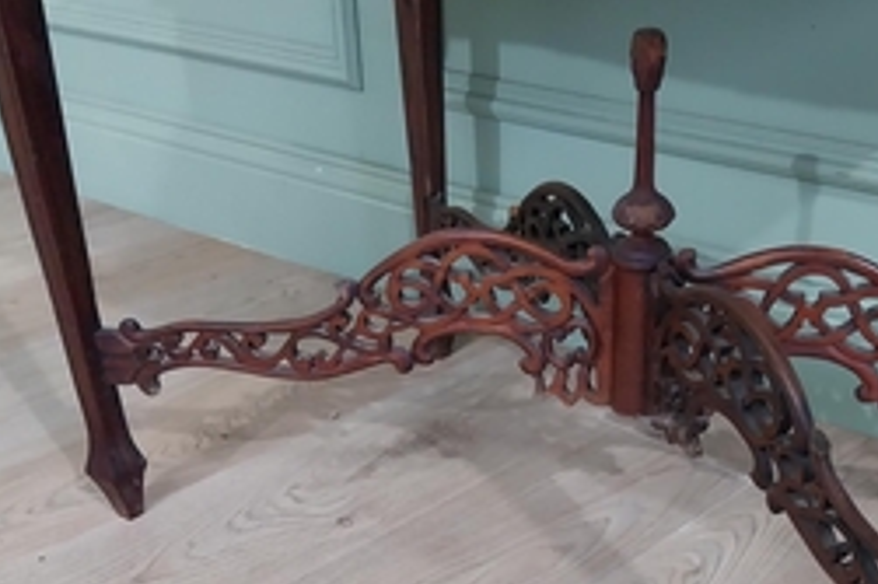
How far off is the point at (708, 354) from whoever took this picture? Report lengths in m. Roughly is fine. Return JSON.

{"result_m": 1.3}

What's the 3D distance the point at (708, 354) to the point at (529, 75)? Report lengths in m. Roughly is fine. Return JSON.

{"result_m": 0.5}

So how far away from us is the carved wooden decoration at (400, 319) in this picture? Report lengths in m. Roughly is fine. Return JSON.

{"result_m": 1.4}

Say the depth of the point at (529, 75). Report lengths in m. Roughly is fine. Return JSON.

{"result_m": 1.7}

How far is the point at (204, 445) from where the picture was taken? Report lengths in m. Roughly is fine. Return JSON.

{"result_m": 1.6}

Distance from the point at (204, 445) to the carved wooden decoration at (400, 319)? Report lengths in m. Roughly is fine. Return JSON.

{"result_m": 0.3}

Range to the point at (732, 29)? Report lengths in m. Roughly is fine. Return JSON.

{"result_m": 1.5}

